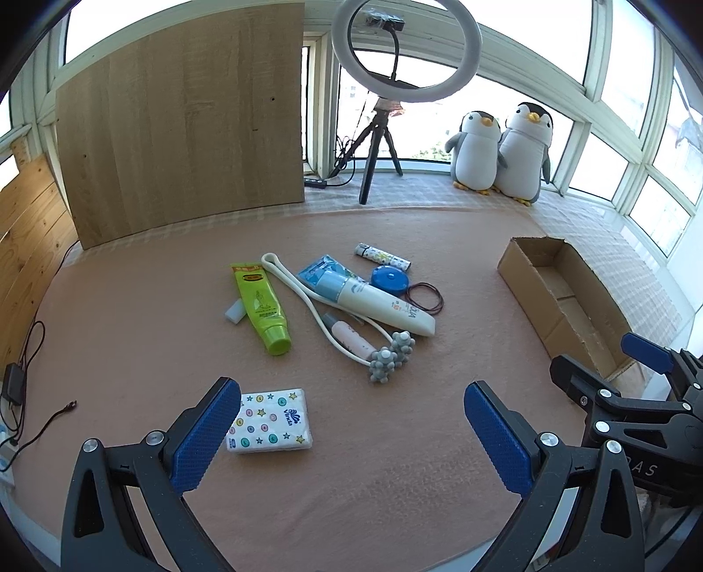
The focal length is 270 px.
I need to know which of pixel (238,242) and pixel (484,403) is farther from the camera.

Pixel (238,242).

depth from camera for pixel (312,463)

0.211 m.

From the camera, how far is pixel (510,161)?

0.550 m.

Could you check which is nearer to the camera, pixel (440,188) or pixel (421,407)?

Pixel (421,407).

